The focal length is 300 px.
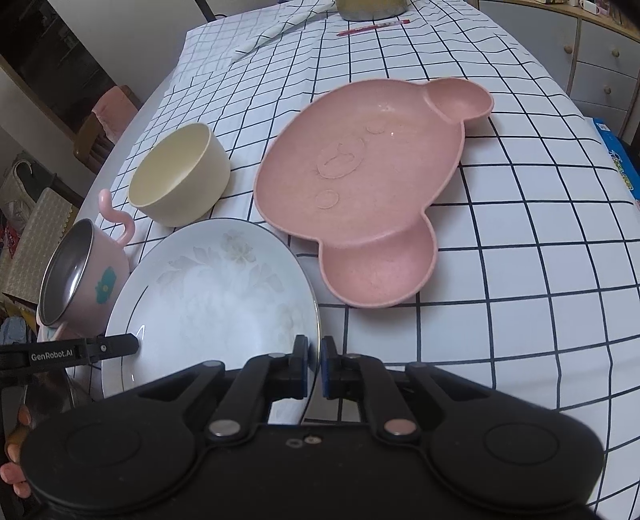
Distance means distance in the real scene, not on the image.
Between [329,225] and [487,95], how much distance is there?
190 mm

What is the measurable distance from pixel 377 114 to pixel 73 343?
0.316 meters

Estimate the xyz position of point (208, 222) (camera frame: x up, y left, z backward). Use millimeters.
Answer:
(35, 76, -201)

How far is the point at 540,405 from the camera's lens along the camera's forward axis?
0.127m

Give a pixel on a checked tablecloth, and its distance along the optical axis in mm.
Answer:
(520, 239), 174 mm

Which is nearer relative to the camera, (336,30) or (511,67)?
(511,67)

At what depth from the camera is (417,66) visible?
29.0 cm

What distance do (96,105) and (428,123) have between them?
1182 mm

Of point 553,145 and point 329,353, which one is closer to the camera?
point 329,353

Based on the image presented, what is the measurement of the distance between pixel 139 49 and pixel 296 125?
1.070 meters

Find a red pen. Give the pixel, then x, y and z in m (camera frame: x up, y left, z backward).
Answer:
[374,27], at (0.416, -0.101, -0.371)

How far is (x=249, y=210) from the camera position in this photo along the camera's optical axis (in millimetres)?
264

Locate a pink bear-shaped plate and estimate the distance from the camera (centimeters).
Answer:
[360,176], 23.7 centimeters

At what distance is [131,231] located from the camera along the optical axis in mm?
284

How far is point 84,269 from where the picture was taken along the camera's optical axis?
206mm

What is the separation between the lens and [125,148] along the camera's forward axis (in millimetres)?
465

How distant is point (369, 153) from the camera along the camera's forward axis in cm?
24.4

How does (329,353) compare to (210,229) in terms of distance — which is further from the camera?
(210,229)

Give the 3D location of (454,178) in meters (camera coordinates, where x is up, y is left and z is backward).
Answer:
(0.075, -0.111, -0.211)

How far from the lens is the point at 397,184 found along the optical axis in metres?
0.220
